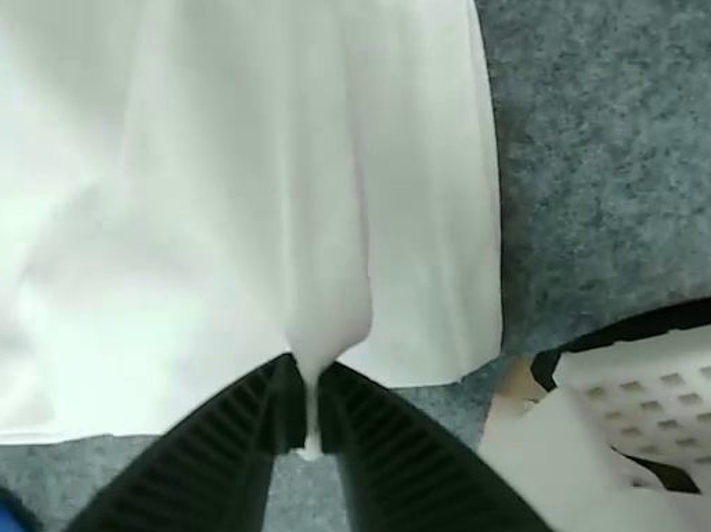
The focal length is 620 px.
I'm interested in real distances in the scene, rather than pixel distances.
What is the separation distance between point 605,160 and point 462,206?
4.1 centimetres

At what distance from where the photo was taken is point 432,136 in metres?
0.176

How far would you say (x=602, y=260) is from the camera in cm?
18.7

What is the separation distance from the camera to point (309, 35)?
6.34 inches

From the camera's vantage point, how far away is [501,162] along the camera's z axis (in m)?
0.179

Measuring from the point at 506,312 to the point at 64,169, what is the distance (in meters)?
0.139

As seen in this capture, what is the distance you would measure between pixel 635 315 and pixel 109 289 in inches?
6.21

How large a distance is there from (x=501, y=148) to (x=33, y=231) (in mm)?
140

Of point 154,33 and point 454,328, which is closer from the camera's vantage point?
point 154,33

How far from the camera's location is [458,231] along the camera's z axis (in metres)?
0.185

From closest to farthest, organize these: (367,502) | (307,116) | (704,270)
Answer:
(367,502) < (307,116) < (704,270)

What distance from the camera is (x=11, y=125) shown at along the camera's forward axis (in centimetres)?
17.5

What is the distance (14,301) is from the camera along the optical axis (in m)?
0.192

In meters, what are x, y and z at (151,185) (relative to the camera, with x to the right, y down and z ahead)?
(-0.057, -0.022, 0.173)

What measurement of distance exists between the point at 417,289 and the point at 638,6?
96 millimetres

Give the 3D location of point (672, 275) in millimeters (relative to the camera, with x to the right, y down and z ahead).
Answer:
(94, 3, 187)

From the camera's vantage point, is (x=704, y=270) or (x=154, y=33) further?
(x=704, y=270)

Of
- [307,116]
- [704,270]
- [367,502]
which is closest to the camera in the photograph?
[367,502]

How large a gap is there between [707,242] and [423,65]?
0.097 meters

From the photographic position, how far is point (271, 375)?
0.403 ft

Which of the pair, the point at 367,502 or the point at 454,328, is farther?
the point at 454,328

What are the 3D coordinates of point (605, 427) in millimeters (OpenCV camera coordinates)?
(74, 48, 187)

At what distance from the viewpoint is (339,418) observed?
0.367 feet
